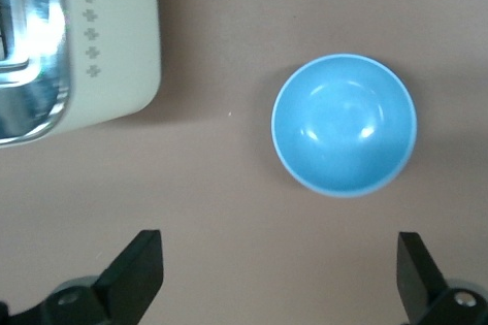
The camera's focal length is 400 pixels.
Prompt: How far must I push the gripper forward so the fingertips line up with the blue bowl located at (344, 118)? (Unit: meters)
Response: 0.259 m.

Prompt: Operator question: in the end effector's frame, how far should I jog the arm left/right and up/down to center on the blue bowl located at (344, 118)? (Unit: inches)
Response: Move the gripper 2.0 in right and 1.0 in up.

